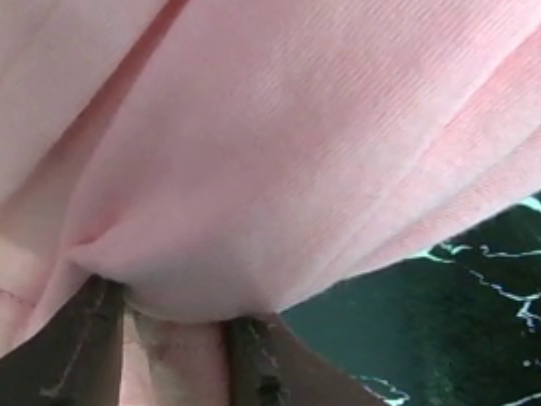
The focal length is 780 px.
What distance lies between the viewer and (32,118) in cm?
12.3

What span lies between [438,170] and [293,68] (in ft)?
0.087

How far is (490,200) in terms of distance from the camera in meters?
0.124

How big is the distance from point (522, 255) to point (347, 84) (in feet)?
0.187

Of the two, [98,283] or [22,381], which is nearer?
[22,381]

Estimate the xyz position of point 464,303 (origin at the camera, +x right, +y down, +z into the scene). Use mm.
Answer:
(36, 19, 151)

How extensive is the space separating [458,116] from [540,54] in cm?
1.3

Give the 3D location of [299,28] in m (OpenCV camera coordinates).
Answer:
(0.004, -0.022, 0.101)

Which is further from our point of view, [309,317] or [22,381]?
[309,317]

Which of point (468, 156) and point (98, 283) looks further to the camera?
point (98, 283)

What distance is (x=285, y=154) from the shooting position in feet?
0.361

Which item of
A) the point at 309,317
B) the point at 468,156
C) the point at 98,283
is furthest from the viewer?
the point at 309,317

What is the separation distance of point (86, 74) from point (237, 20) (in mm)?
27

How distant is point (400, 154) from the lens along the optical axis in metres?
0.109

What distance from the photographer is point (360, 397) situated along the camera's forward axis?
0.091 meters

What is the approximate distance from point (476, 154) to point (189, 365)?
2.69 inches

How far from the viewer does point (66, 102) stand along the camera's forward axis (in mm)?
120

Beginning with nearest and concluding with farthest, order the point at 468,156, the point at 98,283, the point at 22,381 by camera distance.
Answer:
the point at 22,381, the point at 468,156, the point at 98,283

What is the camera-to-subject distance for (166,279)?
5.04 inches

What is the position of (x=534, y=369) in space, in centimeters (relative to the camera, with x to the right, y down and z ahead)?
(5.3, 3.4, 16.4)

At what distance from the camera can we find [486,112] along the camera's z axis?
0.356 feet

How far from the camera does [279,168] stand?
11.1 centimetres

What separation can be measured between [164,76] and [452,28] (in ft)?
0.134
